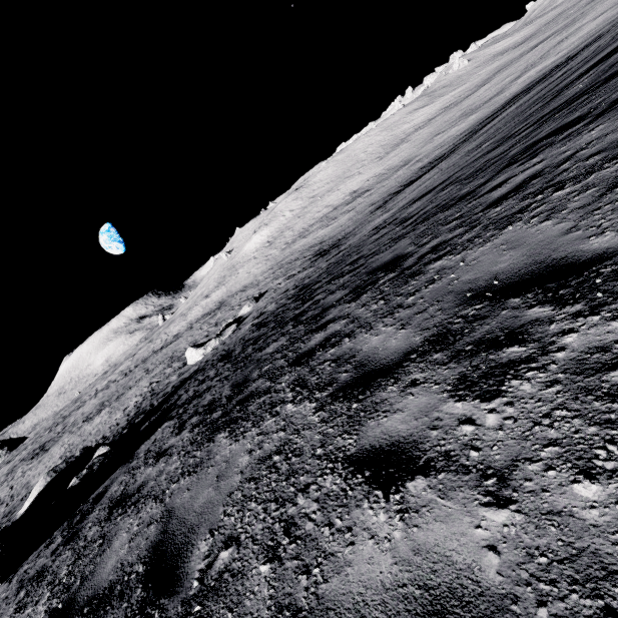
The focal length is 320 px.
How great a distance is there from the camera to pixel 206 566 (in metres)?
2.53

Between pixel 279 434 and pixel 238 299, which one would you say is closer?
pixel 279 434

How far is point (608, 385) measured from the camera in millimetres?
1547

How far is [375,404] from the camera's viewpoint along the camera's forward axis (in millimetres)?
2779

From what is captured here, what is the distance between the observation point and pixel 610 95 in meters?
5.71

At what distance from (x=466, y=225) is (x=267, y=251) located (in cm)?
5805

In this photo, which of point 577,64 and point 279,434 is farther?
point 577,64

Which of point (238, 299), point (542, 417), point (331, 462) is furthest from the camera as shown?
point (238, 299)

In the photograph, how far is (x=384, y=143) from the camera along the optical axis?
206 feet

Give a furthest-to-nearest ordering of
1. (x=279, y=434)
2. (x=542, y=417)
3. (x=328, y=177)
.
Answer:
(x=328, y=177) → (x=279, y=434) → (x=542, y=417)

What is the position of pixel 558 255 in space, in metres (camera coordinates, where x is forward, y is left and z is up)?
(2.70, -2.13, 0.45)

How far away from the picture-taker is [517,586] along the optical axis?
1188 mm

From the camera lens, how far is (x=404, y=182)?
97.3 ft

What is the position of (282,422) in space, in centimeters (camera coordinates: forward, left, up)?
(376, 30, -132)

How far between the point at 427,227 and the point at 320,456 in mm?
5910

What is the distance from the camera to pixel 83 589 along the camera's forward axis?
12.1 feet

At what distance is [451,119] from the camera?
43.8m

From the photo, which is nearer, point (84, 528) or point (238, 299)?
point (84, 528)

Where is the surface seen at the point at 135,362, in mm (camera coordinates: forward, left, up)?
(68732, 36862, -11227)

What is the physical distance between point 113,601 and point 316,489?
2.42 m

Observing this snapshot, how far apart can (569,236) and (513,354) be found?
1.51 metres

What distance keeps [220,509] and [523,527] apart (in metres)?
2.67

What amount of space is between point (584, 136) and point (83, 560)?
31.0ft
